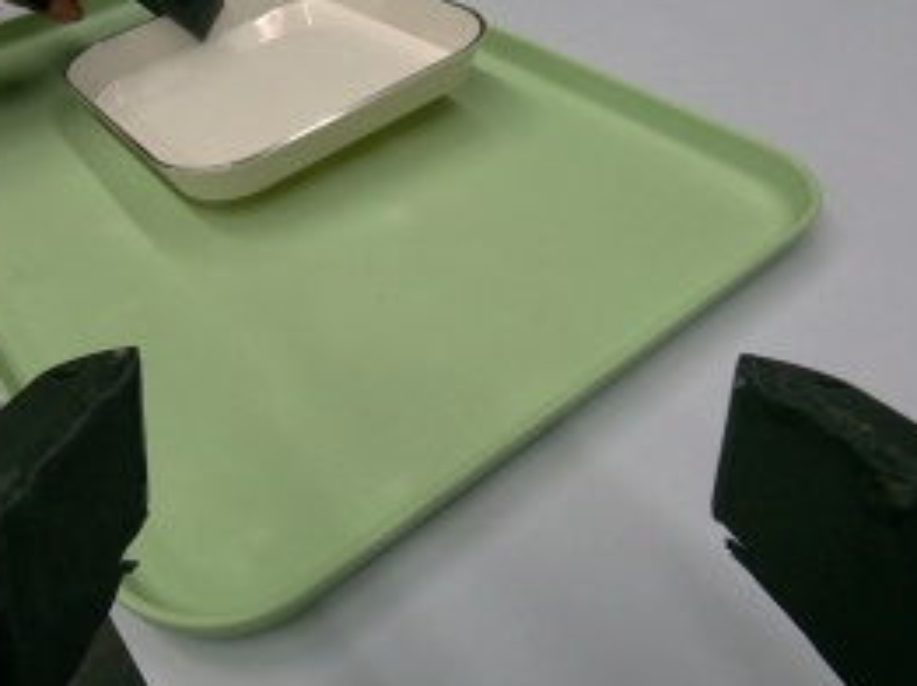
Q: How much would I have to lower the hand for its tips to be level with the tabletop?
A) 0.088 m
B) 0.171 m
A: A) 0.088 m
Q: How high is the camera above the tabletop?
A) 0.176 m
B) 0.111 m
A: A) 0.176 m
